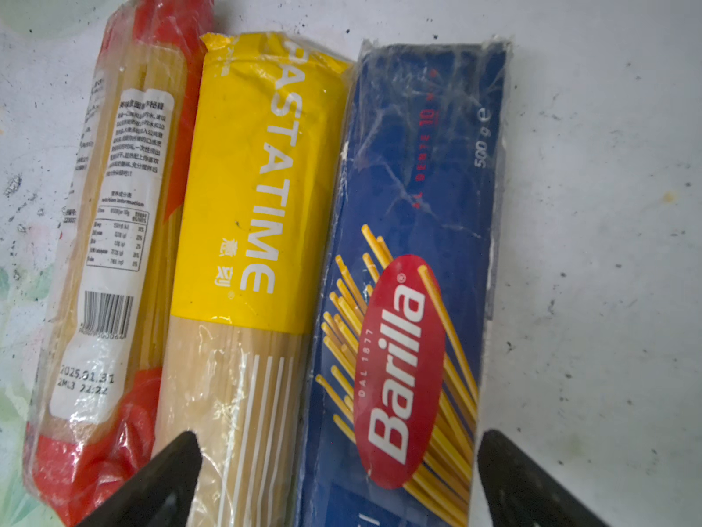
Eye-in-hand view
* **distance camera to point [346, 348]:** 12.1 cm.
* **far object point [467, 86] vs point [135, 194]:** Point [135, 194].
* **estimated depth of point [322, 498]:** 11.7 cm.
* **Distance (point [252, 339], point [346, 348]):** 4.4 cm.
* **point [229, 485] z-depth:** 12.0 cm.
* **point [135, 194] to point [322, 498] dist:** 16.3 cm.
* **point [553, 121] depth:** 15.6 cm.
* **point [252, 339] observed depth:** 13.1 cm.
